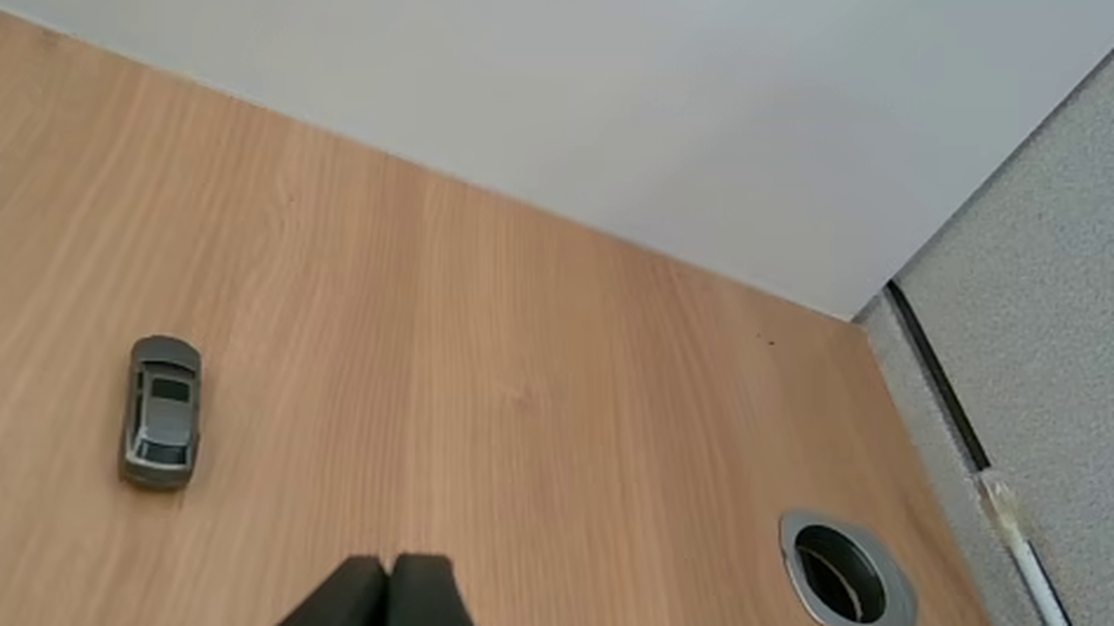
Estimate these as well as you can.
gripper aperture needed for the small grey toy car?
2.5 cm
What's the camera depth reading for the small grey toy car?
32.4 cm
